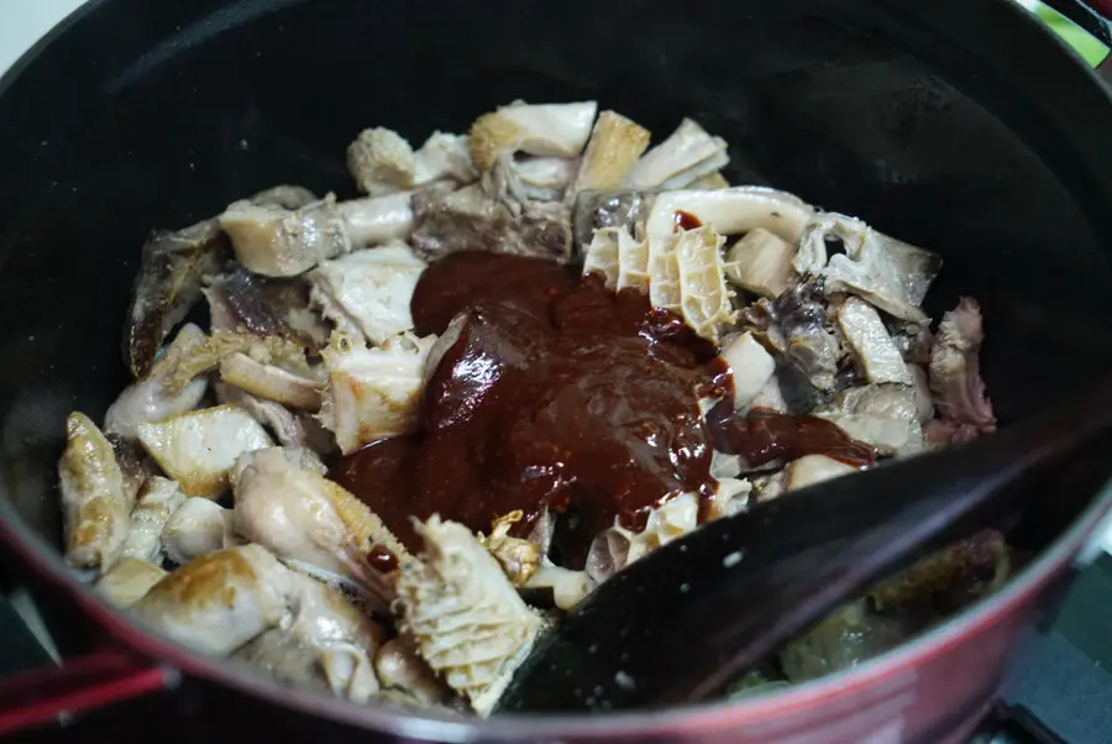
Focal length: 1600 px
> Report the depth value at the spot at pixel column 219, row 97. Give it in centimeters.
46.4 centimeters.
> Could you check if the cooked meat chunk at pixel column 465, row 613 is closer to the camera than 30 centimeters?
Nope.
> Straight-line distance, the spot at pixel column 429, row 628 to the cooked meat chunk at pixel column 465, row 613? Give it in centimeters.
0.9 centimeters.
